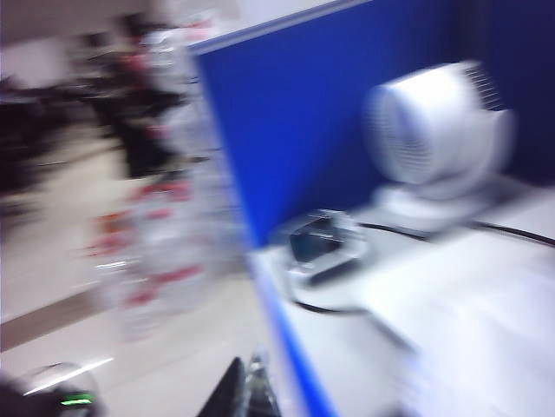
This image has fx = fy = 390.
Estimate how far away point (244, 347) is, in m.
1.609
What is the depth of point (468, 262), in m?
0.621
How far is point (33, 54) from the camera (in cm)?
440.2
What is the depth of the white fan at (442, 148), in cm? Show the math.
Real size ~ 29.5 cm
Opposite edges: (435, 67), (450, 224)
Size in pixels = sqrt((450 - 435)**2 + (224 - 67)**2) = 158 px
Distance = focal length * real size / size in pixels = 390 * 29.5 / 158 = 72.8 cm
